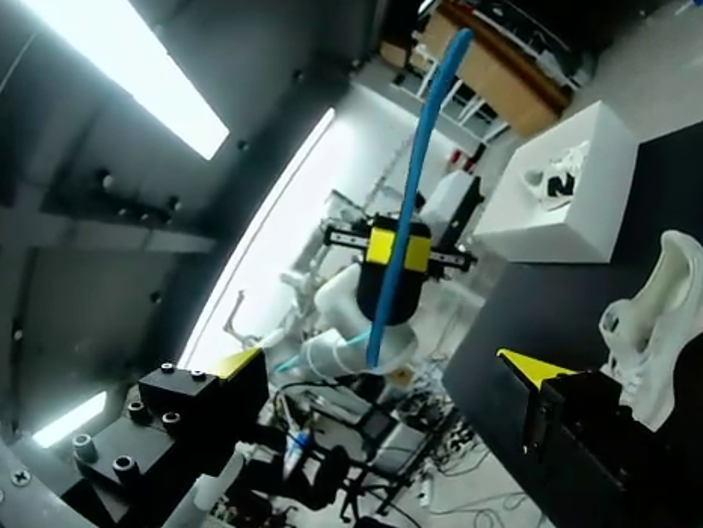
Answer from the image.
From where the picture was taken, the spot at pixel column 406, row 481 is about 175.0 centimetres away.
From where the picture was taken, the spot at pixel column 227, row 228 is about 485.5 centimetres away.
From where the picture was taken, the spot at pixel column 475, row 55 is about 271.0 centimetres away.
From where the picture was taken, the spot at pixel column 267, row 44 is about 321.8 centimetres away.
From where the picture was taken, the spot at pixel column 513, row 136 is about 383.6 centimetres away.
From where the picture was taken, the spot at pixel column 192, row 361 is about 502.3 centimetres away.
